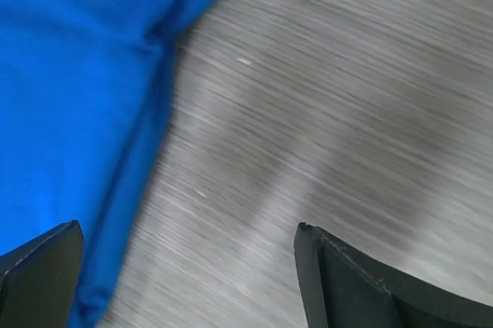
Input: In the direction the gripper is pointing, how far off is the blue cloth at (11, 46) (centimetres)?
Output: Looks like 8.2 centimetres.
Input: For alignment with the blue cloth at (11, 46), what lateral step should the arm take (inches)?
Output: Something like 3.1 inches left.
